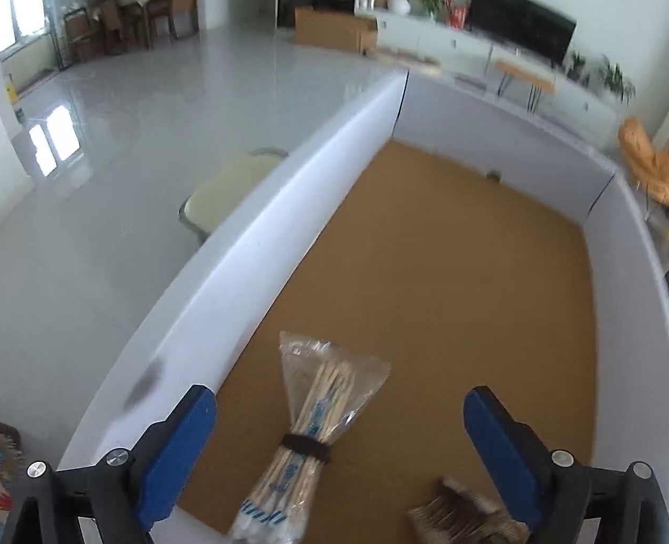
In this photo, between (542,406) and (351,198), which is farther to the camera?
(351,198)

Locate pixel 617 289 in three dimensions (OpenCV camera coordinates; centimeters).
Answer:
(27.8, 0.9, 23.1)

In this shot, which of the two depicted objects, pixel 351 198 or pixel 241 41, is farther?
pixel 241 41

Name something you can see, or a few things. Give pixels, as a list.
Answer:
- orange chair (668,170)
- white-walled box (250,228)
- hair clip (467,530)
- cotton swab pack (310,429)
- tv (519,25)

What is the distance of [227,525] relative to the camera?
13.8 centimetres

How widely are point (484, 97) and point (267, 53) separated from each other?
8.604 ft

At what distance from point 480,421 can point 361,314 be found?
0.142m

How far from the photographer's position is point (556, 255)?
0.964 ft

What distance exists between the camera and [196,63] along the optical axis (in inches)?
83.67

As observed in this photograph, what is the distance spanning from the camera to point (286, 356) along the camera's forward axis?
0.675 feet

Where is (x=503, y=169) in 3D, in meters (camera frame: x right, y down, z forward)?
(0.222, -0.141, 0.377)

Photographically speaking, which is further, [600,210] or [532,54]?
[532,54]

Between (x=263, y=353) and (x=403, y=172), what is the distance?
245mm

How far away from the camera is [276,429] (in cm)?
17.9

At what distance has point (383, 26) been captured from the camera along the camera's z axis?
2.320 meters

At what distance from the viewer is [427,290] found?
246 mm

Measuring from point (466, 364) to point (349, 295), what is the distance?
0.099 m

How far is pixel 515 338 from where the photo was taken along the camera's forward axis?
0.227 metres
